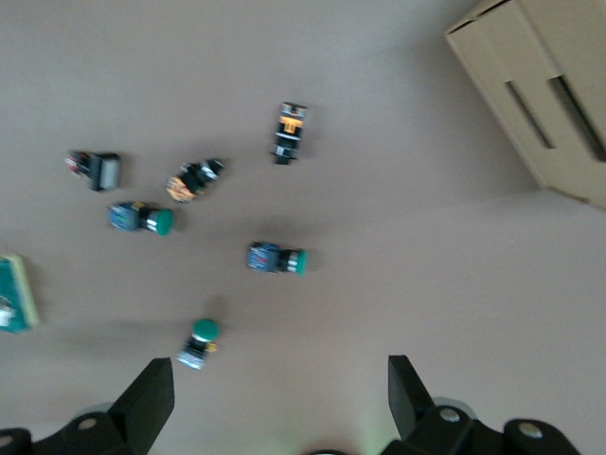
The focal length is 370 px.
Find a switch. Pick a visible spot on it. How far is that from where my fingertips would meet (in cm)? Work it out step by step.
Where the fingertips would meet: pixel (281, 362), depth ~ 16.4 cm
Switch: pixel (15, 293), depth ~ 55.5 cm
Ahead = object depth - fingertip depth = 55.5 - 16.4 = 39.1 cm
Right of the fingertips ~ -43.2 cm
Down from the fingertips ~ 3.9 cm
Straight-line distance = sqrt(ahead**2 + right**2 + down**2) = sqrt(39.1**2 + (-43.2)**2 + 3.9**2) = 58.4 cm
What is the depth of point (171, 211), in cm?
52.1
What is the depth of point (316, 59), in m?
0.448
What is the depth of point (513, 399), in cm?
59.8
